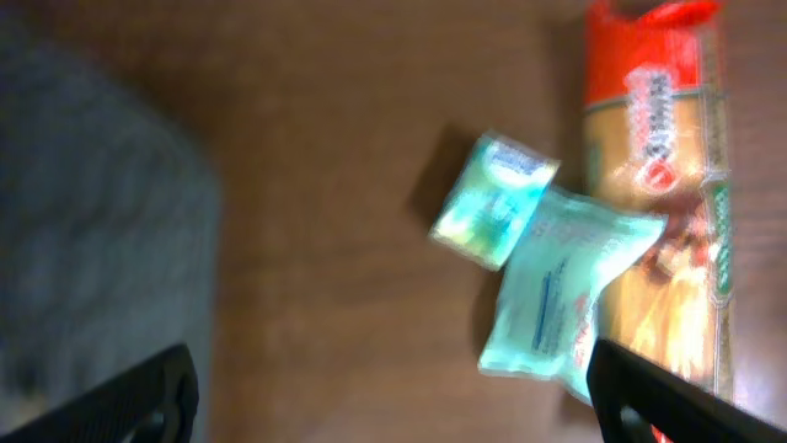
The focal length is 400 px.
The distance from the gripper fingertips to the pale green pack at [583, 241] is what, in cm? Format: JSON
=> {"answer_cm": 19.0}
